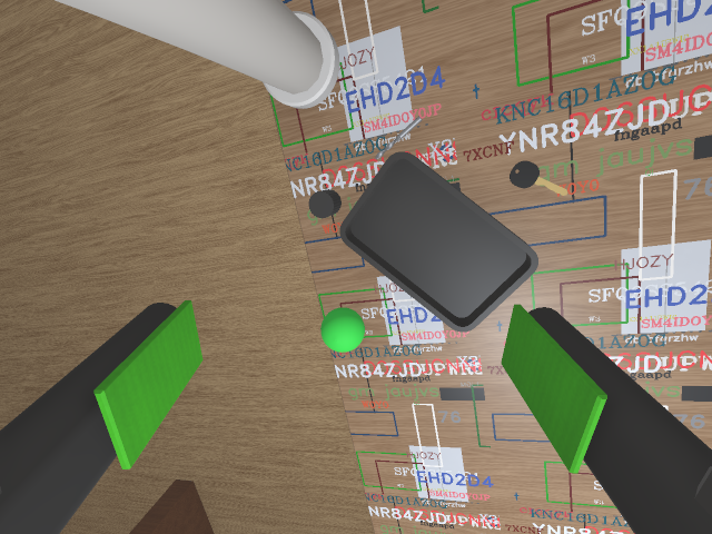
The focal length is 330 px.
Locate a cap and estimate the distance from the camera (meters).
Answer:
[325,204], 0.381 meters

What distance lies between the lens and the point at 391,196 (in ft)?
1.266

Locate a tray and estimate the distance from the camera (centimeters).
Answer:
[436, 243], 38.8 centimeters

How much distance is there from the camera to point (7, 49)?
49.67 inches

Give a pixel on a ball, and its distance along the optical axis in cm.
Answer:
[343, 329], 39.8 cm

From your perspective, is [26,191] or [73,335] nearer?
[26,191]

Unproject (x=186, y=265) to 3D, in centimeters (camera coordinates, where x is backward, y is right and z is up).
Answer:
(-133.8, -68.7, 0.7)

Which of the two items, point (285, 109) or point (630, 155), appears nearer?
point (630, 155)

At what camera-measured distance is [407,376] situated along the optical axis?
0.454 metres

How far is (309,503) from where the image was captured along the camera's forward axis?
61.29 inches

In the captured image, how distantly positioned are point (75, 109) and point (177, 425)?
1453mm

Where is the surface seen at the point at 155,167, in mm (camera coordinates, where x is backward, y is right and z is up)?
(-1242, -755, 375)

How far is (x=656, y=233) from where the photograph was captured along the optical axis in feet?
1.087

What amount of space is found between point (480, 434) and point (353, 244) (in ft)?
1.030

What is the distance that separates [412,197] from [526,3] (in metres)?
0.203

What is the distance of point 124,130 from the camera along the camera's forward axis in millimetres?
1231

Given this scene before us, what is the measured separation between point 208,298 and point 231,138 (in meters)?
0.640

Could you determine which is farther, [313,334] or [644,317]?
[313,334]

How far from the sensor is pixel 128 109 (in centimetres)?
120.1

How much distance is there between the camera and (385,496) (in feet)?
1.733

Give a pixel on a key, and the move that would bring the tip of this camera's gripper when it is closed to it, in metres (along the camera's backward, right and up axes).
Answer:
(532, 177), offset (-0.244, 0.184, 0.113)
